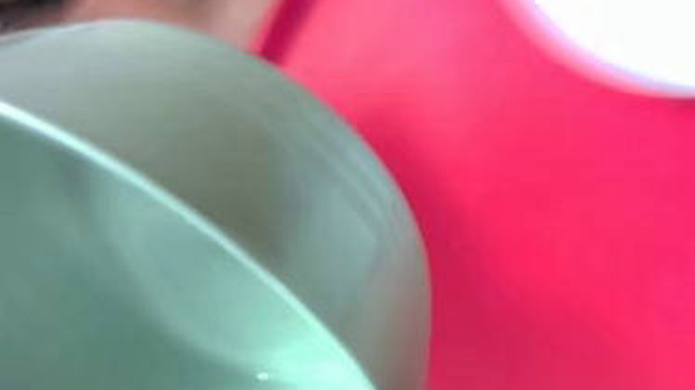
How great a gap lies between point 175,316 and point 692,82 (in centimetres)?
18.9

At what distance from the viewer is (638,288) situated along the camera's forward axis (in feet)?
0.76

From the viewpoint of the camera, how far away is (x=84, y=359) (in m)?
0.15

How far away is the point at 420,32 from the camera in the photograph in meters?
0.28

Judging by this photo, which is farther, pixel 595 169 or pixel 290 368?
pixel 595 169

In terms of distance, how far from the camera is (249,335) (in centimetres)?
15.3

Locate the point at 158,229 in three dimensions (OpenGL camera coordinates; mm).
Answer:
(-44, -8, -147)

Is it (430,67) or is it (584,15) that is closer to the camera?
(584,15)

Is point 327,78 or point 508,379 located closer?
point 508,379

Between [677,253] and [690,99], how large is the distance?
62 millimetres

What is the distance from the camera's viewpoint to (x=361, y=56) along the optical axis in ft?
0.96

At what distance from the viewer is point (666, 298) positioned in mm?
227

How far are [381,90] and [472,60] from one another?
45 millimetres

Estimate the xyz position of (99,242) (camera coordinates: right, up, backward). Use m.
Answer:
(-0.058, -0.011, -0.150)

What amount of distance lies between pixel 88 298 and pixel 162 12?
0.24 metres

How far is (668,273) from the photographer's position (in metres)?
0.23

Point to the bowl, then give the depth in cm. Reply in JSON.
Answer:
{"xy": [103, 277], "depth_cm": 15.2}

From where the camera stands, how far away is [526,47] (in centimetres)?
26.0
